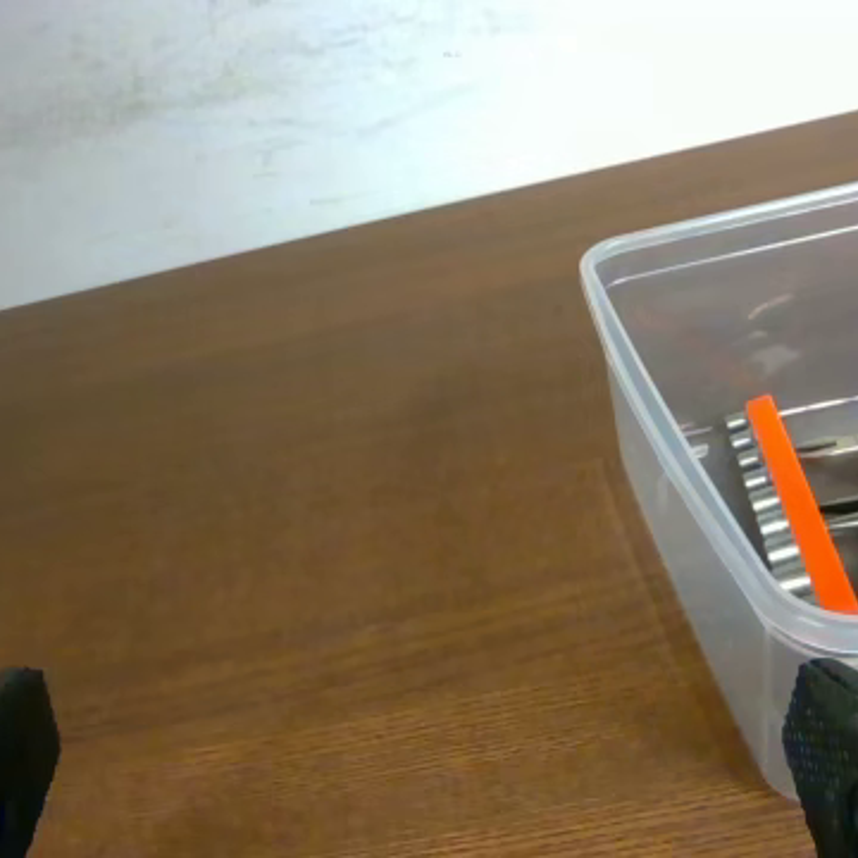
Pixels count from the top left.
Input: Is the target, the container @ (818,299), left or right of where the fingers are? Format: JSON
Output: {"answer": "right"}
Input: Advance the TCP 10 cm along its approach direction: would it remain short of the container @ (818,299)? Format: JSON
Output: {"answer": true}
